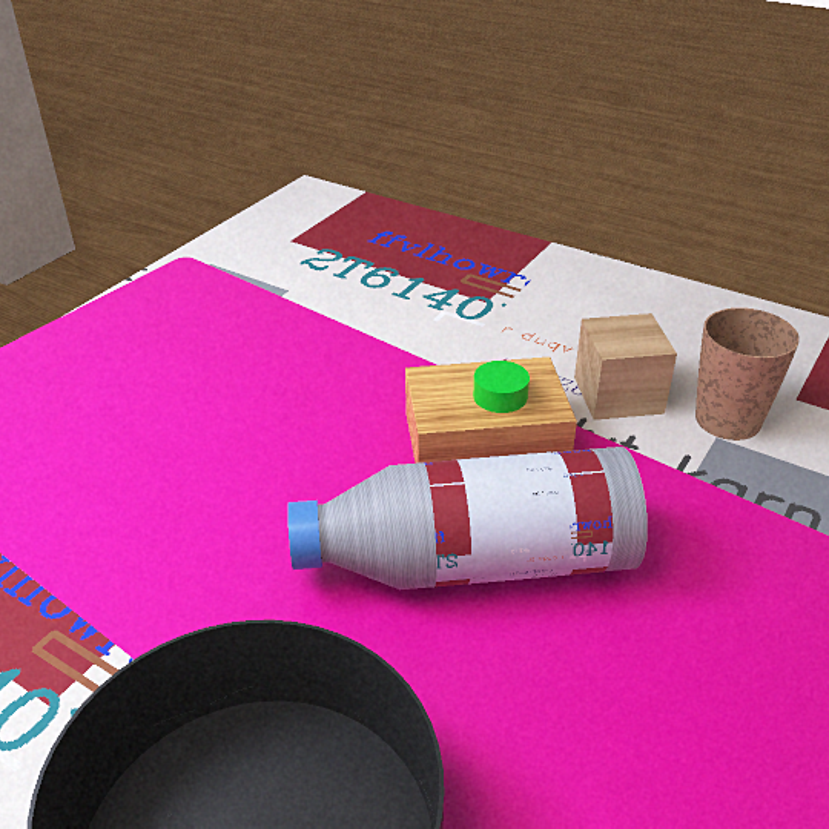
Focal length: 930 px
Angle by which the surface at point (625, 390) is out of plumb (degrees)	0
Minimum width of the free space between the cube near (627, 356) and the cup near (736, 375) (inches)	0.5
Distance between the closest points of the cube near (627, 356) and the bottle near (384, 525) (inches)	2.8
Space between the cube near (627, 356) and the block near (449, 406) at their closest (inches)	0.9
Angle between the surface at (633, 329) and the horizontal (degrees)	0
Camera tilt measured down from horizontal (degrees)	38
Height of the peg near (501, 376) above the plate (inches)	0.5
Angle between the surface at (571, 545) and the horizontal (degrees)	76
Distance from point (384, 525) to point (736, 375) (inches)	8.2
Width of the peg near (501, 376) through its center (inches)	1.1
